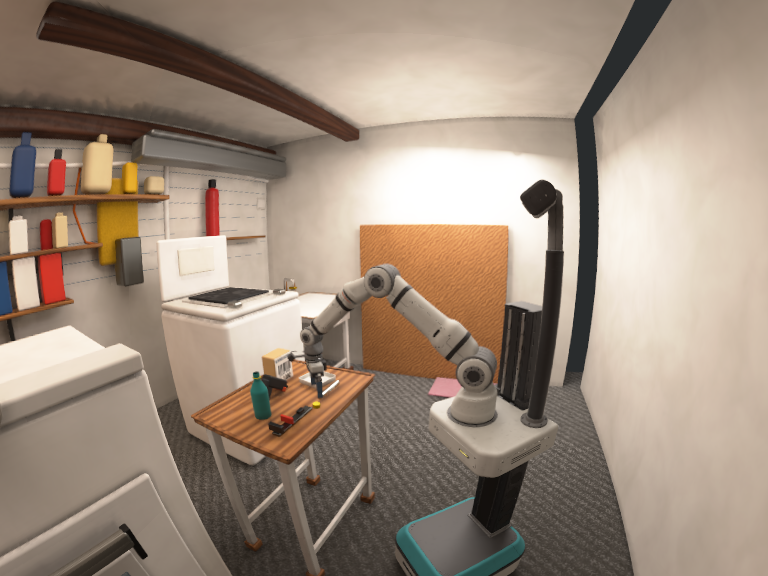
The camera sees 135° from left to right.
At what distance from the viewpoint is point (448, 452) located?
2.095 metres

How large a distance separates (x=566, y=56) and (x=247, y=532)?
318.9cm

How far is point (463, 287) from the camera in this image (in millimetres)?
3041

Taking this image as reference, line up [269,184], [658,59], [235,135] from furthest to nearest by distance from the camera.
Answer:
[269,184] → [235,135] → [658,59]

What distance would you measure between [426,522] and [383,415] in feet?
4.737

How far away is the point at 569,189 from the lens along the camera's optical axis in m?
2.599

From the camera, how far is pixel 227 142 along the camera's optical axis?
2.897 meters

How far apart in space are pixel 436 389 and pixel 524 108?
2.766 metres

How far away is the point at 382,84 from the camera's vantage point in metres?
2.132

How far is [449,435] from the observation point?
2.936 ft

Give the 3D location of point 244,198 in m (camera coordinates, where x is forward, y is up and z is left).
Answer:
(3.475, 1.050, 1.637)

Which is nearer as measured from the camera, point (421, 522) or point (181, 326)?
point (421, 522)

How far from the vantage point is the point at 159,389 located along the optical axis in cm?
247.4

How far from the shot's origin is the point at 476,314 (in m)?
3.036

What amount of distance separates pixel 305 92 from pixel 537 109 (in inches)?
79.21

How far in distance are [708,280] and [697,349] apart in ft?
0.972

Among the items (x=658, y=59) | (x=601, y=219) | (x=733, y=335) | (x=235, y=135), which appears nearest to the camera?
(x=733, y=335)

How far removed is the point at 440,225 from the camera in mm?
3021

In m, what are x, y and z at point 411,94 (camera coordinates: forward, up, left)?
(2.324, 1.580, -0.225)

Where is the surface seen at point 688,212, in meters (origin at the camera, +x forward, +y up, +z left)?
(1.001, 0.348, -1.405)

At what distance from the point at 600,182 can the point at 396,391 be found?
2.793 m

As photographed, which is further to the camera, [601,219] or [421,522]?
[601,219]
